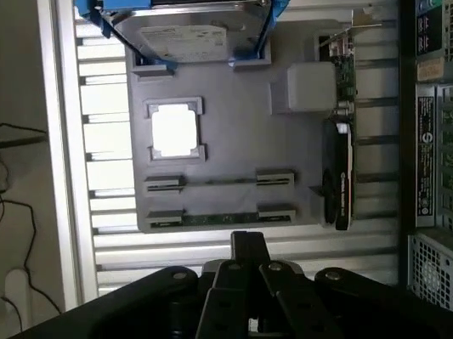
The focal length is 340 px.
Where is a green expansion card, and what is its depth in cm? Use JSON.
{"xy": [345, 79], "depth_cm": 26.7}
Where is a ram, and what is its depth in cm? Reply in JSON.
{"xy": [218, 218], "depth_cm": 33.9}
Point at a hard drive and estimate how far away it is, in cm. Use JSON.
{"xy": [185, 37], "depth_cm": 23.8}
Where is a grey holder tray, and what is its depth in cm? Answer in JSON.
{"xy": [231, 127], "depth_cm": 33.8}
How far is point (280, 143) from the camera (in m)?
0.338
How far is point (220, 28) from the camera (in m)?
0.223
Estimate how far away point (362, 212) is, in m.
0.352
